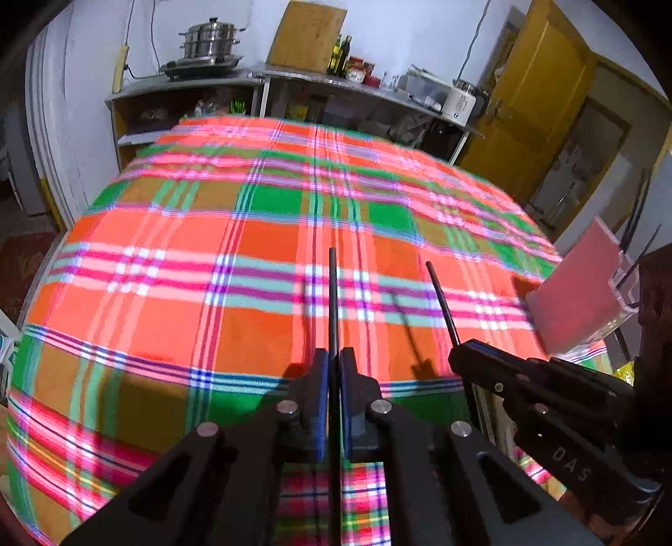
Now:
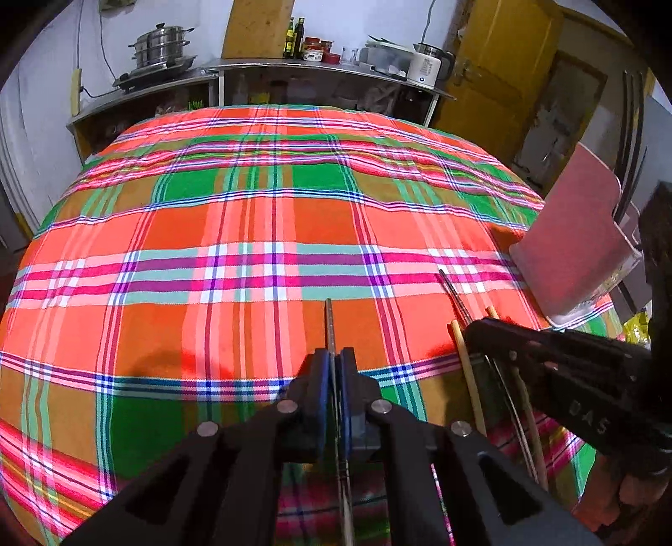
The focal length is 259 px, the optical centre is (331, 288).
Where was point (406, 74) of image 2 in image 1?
[442, 107]
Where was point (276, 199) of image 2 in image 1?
[359, 233]
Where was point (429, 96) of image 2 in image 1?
[459, 132]
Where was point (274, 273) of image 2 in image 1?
[363, 298]
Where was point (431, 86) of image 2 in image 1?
[464, 123]
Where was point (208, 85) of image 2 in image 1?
[253, 89]
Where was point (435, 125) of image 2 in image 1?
[462, 162]
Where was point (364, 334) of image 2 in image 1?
[425, 355]
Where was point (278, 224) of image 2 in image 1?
[363, 256]
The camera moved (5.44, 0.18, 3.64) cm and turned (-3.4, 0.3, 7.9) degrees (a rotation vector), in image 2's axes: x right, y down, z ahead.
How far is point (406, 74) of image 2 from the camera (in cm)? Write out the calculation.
Same point in image 1: (442, 107)
Lens distortion: too large to triangulate
Depth ≈ 89.9 cm
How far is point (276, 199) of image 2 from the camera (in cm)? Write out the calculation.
Same point in image 1: (359, 233)
Lens distortion: small
Corrected for the turn = (359, 233) rotated by (3.4, -0.3, -7.9) degrees = (349, 213)
Disparity in x = 349 − 276 = 73 px
Pixels from centre = 349 − 331 = 18 px
Depth = (focal length × move right − pixels from centre × move ahead) ÷ disparity = (259 × 5.44 − 18 × 3.64) ÷ 73 = (1408.96 − 65.52) ÷ 73 = 1343.44 ÷ 73 = 18.4 cm
